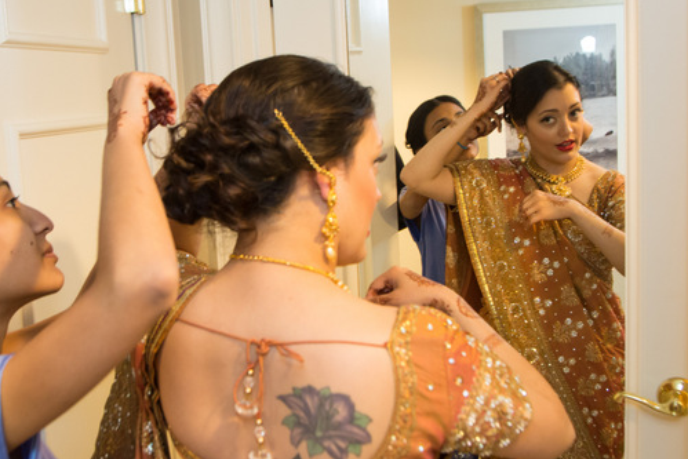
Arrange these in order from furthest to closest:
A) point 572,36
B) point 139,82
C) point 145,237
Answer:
point 572,36, point 139,82, point 145,237

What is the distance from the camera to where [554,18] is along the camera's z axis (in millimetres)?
1214

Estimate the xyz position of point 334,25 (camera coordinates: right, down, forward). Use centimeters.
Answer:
(-2, -40, 142)

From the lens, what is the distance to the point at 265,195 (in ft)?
2.94

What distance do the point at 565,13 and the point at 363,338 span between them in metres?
0.69

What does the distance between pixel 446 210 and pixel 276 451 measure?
64cm

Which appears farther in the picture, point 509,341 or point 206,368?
point 509,341

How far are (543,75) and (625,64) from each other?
0.13m

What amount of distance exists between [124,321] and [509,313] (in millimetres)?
785

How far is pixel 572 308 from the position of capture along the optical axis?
4.36 ft

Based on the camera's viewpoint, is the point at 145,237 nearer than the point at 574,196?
Yes

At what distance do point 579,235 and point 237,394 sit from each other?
72 cm

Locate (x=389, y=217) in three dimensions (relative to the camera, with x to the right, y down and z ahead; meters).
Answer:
(0.09, -0.02, 1.44)

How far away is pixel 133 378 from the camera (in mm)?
1118

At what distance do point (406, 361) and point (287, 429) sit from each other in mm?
161

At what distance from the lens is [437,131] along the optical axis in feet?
4.41

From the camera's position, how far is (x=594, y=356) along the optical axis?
1335 millimetres

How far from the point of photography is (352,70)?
1.44m

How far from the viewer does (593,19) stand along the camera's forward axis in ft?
3.96

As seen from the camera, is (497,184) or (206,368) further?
(497,184)

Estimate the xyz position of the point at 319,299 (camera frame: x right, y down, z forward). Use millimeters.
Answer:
(-30, 84, 877)

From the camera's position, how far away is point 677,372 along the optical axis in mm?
1263

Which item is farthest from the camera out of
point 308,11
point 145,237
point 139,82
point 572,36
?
point 308,11
